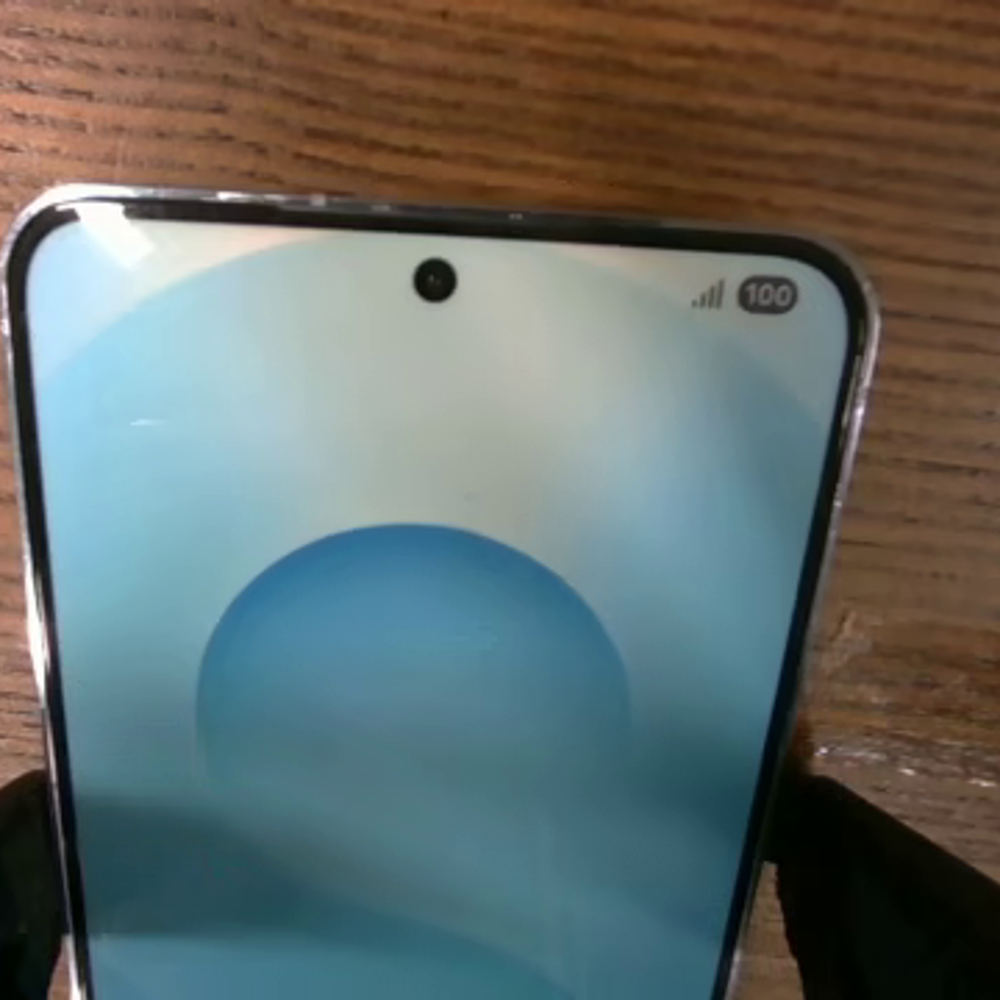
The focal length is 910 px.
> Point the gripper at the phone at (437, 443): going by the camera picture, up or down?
Up
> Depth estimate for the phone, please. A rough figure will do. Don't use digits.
Three inches
